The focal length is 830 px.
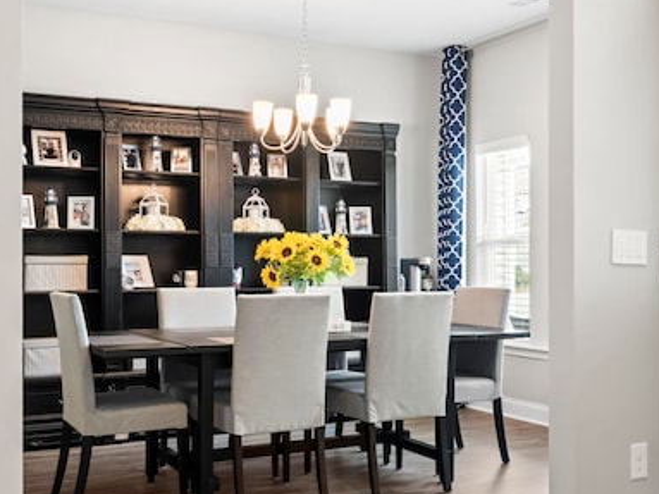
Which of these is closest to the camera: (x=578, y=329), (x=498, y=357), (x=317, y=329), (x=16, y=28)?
(x=16, y=28)

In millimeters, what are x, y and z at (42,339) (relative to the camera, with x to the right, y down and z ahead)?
(-1890, 611, 5365)

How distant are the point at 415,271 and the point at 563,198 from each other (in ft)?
12.5

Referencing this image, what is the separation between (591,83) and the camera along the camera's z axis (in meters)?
2.97

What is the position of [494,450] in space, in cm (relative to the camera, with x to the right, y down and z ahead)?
(103, 127, 520)

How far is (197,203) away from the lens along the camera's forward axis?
6182mm

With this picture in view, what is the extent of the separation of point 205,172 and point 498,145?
2.34 metres

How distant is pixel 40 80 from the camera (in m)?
5.77

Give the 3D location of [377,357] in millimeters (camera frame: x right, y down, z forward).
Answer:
(234, 539, 4054)

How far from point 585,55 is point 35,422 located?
400cm

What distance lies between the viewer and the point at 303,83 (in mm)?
4941

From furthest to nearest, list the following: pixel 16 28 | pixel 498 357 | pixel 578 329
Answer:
pixel 498 357 > pixel 578 329 > pixel 16 28

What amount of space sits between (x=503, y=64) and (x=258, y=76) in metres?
1.93

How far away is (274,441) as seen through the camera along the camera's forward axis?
175 inches

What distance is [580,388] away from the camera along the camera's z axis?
291 cm

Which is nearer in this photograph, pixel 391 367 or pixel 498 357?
pixel 391 367

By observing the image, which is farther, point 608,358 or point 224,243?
point 224,243

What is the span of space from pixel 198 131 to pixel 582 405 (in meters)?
3.86

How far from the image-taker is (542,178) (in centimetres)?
624

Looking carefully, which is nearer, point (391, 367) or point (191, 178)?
point (391, 367)

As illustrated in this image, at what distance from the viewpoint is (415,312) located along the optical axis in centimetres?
409

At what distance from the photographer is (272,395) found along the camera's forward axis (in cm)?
374

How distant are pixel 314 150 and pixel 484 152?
143cm
